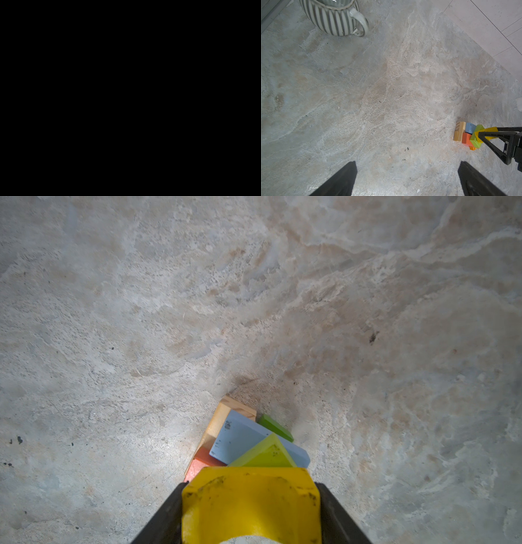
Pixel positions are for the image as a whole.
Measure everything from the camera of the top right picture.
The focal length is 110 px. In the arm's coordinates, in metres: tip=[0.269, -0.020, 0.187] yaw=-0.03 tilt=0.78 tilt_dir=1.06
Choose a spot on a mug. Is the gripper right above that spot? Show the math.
Mug: at (332, 16)
Spot straight below the gripper: (373, 143)
Error right in the image ~ -0.095 m
Error up in the image ~ 0.219 m
Image right, in the arm's axes = (cos(yaw), sin(yaw)) = (cos(-0.03), sin(-0.03)) = (1.000, -0.030)
Image up, in the arm's axes = (-sin(yaw), cos(yaw)) = (0.030, 1.000)
Move = error right * image right + error up * image up = -0.095 * (1.000, -0.030) + 0.219 * (0.030, 1.000) = (-0.088, 0.222) m
Goal = tip + move = (0.269, -0.020) + (-0.088, 0.222) = (0.181, 0.202) m
Length of the move = sqrt((-0.088)**2 + 0.222**2) = 0.239 m
Lined up (within 0.02 m)? 0.239 >= 0.02, so no
